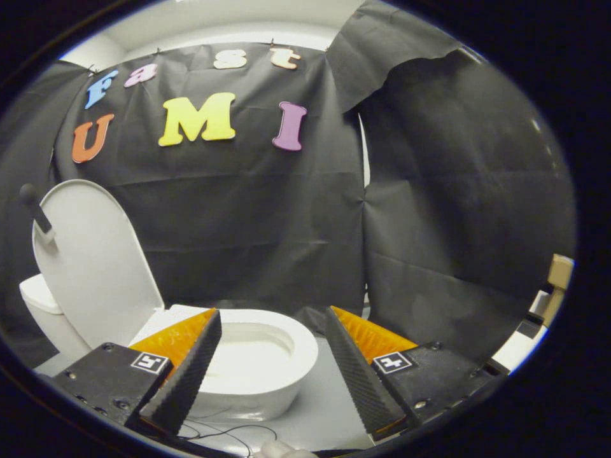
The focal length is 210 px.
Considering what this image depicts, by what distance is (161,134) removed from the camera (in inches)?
28.66

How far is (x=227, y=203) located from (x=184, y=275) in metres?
0.52

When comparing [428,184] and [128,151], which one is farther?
[128,151]

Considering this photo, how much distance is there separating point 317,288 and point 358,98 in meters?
1.13

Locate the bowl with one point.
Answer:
[258, 350]

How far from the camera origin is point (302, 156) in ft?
3.23

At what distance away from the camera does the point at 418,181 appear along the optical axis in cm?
63.3

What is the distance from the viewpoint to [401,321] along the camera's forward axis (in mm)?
712

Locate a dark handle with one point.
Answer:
(36,210)

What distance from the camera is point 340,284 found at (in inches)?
41.91

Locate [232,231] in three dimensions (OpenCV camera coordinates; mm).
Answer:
(-362, 12, 981)

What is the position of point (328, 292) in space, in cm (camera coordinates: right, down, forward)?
(13.7, 40.4, 108.7)

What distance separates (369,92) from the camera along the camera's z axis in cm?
63.3

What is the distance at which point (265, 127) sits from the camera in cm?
88.6

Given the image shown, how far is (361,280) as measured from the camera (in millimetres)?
1036

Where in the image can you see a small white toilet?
[270,375]

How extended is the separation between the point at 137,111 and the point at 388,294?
5.465 feet

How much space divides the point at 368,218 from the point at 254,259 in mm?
631

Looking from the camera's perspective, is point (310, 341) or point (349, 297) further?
point (349, 297)

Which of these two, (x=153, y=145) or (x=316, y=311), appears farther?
(x=316, y=311)

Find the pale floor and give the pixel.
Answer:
(321, 407)

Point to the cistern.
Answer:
[38,296]
